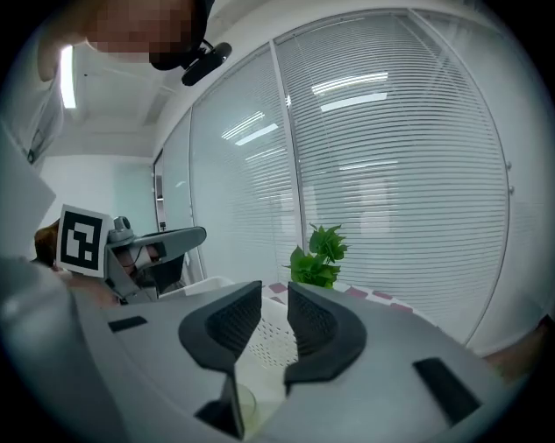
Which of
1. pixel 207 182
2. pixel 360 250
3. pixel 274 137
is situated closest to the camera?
pixel 360 250

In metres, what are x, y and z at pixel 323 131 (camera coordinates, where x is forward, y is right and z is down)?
(0.522, 0.210, -0.413)

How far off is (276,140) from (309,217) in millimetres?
448

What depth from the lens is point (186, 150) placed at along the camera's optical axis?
3.879 feet

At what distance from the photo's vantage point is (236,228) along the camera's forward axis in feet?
2.944

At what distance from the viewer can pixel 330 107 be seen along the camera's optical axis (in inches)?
18.83

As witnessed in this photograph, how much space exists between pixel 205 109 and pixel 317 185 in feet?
4.374

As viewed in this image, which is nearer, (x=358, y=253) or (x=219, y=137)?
(x=358, y=253)

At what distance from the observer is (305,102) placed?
532 mm

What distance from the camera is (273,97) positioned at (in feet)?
2.004

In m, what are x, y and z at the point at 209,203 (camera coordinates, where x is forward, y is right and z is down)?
(1.029, -0.563, -0.149)

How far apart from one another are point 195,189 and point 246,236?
2.548 ft

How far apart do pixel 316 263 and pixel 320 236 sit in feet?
0.356

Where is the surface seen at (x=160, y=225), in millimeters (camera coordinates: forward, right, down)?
(2292, -2517, 91)

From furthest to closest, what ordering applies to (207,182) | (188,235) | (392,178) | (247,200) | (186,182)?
(186,182) → (207,182) → (247,200) → (392,178) → (188,235)

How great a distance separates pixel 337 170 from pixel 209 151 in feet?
3.327

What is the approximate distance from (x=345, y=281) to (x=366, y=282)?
0.094 meters

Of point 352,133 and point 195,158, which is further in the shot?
point 195,158

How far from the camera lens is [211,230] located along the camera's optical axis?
42.04 inches

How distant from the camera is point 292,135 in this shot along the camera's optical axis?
0.594 metres

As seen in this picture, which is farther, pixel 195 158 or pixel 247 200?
pixel 195 158

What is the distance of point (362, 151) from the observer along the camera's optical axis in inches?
17.92

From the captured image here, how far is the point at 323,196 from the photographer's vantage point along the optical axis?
572 millimetres
